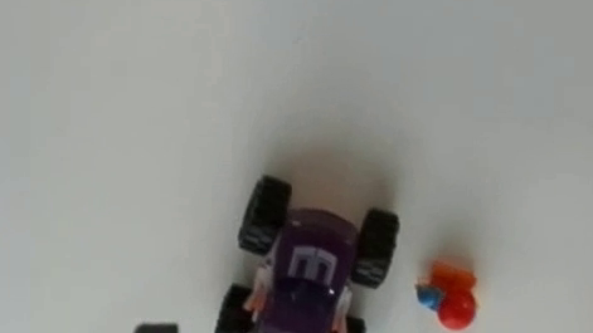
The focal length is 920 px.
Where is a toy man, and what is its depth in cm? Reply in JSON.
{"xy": [451, 298], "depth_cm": 33.7}
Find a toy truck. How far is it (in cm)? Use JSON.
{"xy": [315, 279], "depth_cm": 30.7}
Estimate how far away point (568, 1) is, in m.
0.318
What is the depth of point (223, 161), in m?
0.342
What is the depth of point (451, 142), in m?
0.334
